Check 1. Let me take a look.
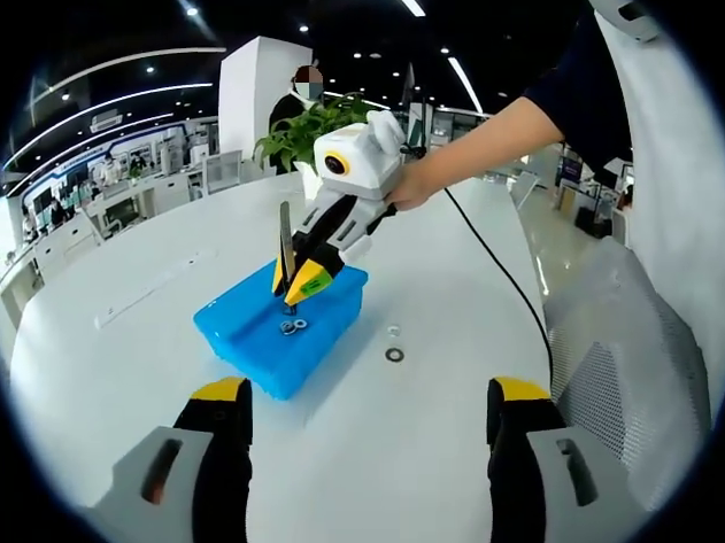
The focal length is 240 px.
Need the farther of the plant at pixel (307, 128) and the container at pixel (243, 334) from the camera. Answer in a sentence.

Comparing how far the plant at pixel (307, 128) and the container at pixel (243, 334) are from the camera, the farther is the plant.

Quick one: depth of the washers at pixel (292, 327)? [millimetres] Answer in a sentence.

The depth of the washers at pixel (292, 327) is 262 millimeters.

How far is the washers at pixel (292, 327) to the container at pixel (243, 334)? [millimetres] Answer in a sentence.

The distance of the washers at pixel (292, 327) from the container at pixel (243, 334) is about 61 millimeters.

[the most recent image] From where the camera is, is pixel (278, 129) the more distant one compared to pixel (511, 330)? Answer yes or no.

yes

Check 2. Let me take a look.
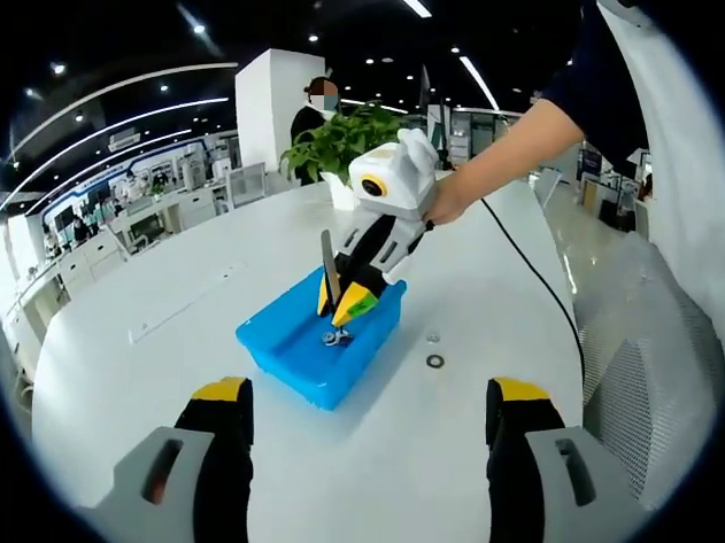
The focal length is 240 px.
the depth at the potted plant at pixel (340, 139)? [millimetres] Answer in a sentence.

The camera sees the potted plant at pixel (340, 139) at a depth of 599 millimeters.

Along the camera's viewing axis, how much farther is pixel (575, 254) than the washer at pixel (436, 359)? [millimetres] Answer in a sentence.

With the washer at pixel (436, 359) set to zero depth, pixel (575, 254) sits at 1745 millimeters.

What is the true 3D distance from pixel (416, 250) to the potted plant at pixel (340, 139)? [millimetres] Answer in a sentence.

A string stretched from pixel (416, 250) to the potted plant at pixel (340, 139) would measure 386 millimeters.

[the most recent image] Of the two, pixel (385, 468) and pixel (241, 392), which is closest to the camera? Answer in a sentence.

Comparing pixel (385, 468) with pixel (241, 392), the nearer to the camera is pixel (241, 392).

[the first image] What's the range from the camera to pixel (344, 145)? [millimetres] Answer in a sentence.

The camera depth at pixel (344, 145) is 188 millimeters.

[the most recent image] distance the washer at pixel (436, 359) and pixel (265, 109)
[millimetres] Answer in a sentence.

A string stretched from the washer at pixel (436, 359) to pixel (265, 109) would measure 3452 millimeters.

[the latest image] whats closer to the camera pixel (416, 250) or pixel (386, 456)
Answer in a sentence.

Of pixel (386, 456) and pixel (416, 250), the one nearer the lens is pixel (386, 456).

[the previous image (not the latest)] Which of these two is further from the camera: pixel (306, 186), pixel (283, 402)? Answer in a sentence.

Between pixel (306, 186) and pixel (283, 402), the one lying at greater depth is pixel (306, 186).

